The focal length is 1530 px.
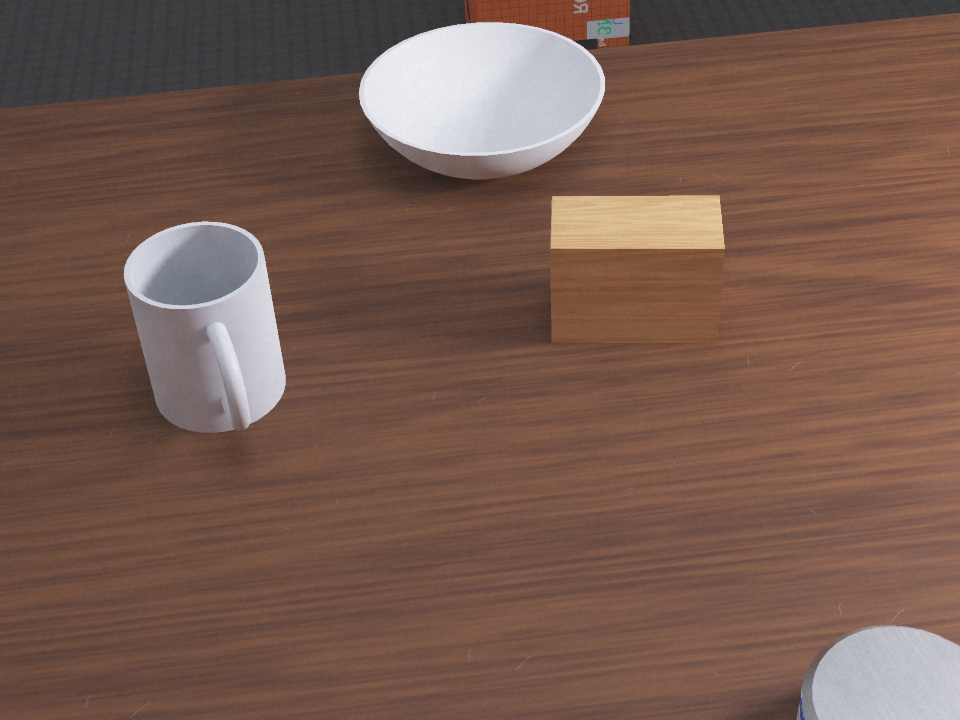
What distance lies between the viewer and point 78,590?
2.448 ft

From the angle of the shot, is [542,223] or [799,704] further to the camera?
[542,223]

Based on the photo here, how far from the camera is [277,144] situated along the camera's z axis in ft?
3.36

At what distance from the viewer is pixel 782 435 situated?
803mm

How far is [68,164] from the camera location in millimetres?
1019

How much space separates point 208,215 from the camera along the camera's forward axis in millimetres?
969

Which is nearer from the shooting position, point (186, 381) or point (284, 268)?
point (186, 381)

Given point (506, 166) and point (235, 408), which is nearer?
point (235, 408)

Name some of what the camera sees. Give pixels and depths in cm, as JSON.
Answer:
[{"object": "bowl", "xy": [482, 97], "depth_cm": 104.3}]

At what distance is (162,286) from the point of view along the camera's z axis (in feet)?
2.72

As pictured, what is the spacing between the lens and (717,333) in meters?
0.85

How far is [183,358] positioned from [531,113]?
13.70 inches

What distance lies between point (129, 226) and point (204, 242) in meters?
0.16

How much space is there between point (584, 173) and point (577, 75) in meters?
0.07

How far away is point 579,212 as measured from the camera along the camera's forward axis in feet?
2.76

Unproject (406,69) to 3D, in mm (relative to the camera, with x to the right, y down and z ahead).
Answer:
(-49, -195, 1028)

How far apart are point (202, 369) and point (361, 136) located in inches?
11.39

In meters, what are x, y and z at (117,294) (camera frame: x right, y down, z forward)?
(-0.217, -0.039, 0.915)
